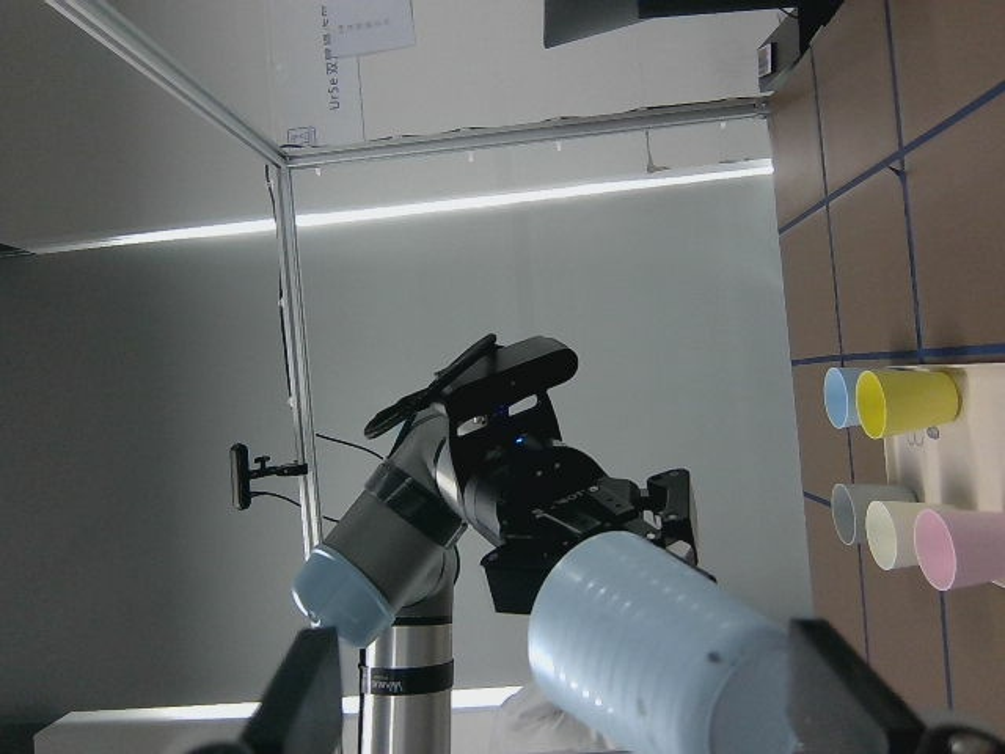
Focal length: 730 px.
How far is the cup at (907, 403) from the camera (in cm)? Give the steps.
Actual size ≈ 6.7 cm
Edge pixels: (907, 369), (907, 431)
Size in the image = 431 − 369 = 62 px
Distance from the camera = focal length × actual size / size in the image = 730 × 6.7 / 62 = 78.9 cm
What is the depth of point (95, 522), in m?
2.71
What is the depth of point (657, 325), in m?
2.43
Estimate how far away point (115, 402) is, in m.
2.70
